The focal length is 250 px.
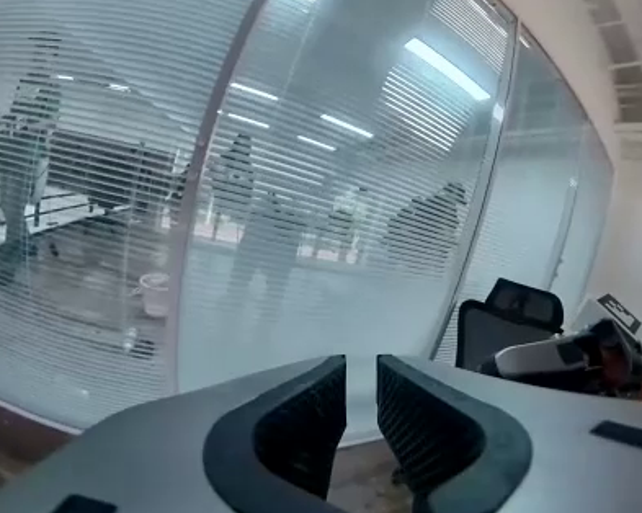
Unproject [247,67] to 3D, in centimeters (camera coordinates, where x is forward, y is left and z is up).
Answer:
(51.3, 19.7, 46.2)

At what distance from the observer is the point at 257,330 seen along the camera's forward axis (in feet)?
2.363

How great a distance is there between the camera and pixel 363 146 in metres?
0.664

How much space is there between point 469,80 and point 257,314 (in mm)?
1096

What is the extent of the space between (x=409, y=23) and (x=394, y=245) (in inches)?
29.76

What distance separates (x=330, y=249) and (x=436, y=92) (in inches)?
25.22

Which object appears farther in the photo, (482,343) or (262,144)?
(482,343)

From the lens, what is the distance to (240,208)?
2.024 ft

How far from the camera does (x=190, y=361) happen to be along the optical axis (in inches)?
26.68

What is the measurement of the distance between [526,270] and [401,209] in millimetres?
924

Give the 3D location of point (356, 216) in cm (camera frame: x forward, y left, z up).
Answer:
(72.2, -10.6, 12.0)

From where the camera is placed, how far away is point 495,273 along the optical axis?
97.1cm

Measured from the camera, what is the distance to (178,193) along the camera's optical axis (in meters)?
0.555

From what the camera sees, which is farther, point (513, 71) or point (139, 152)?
point (513, 71)

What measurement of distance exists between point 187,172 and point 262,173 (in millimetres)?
183

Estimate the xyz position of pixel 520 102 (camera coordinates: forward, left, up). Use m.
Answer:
(0.762, -0.873, 0.691)

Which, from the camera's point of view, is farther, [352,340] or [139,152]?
[352,340]

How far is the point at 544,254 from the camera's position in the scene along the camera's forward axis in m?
1.085

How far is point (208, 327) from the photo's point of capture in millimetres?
670

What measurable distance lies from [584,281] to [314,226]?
237.6 cm

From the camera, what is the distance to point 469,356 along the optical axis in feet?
2.767
